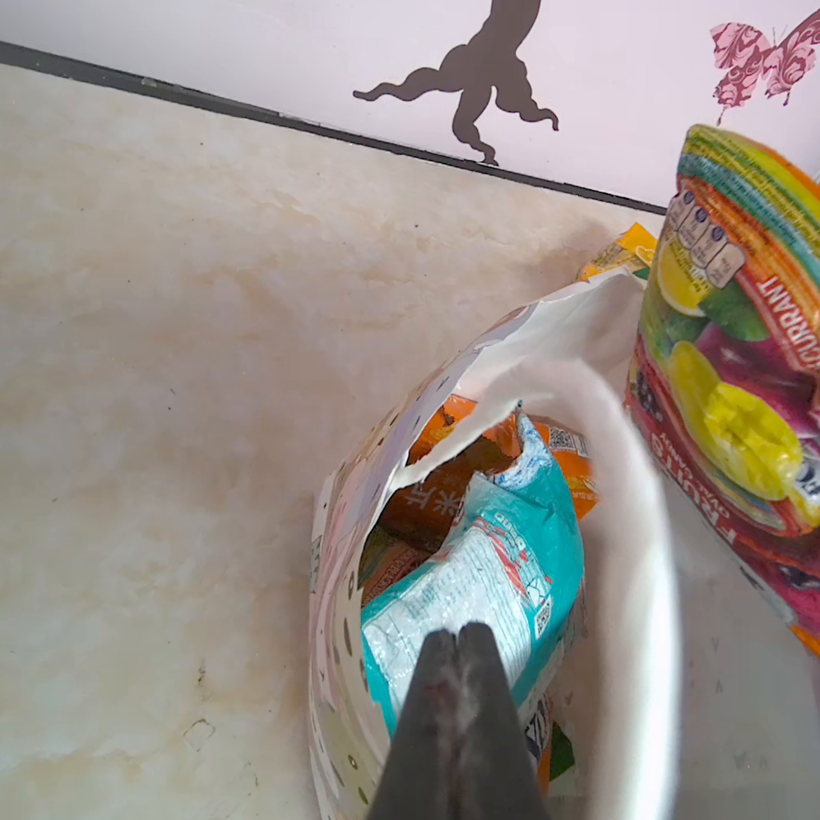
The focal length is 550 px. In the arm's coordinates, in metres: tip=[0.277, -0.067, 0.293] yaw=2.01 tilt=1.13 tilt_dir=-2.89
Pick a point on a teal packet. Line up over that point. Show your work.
Teal packet: at (506, 570)
Where the gripper would land: (341, 715)
Gap right in the image ~ 0.059 m
Gap up in the image ~ 0.045 m
Image right, in the arm's axes = (cos(yaw), sin(yaw)) = (cos(2.01), sin(2.01)) = (-0.425, 0.905)
Image up, in the arm's axes = (-sin(yaw), cos(yaw)) = (-0.905, -0.425)
Move = gap right * image right + gap up * image up = 0.059 * (-0.425, 0.905) + 0.045 * (-0.905, -0.425) = (-0.066, 0.034) m
New position = tip + move = (0.277, -0.067) + (-0.066, 0.034) = (0.211, -0.033) m
Length of the move = sqrt((-0.066)**2 + 0.034**2) = 0.074 m
Lined up before moving (within 0.02 m)? 0.074 >= 0.02, so no
